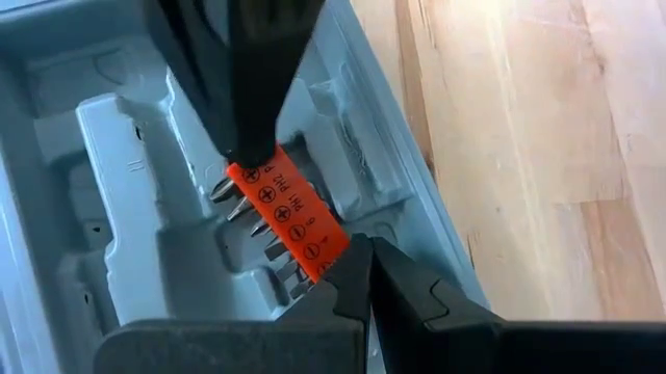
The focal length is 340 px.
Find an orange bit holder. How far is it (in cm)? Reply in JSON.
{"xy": [292, 212], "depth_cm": 10.4}
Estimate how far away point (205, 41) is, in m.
0.07
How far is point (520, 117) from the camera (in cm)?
14.8
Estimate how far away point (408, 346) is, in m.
0.06
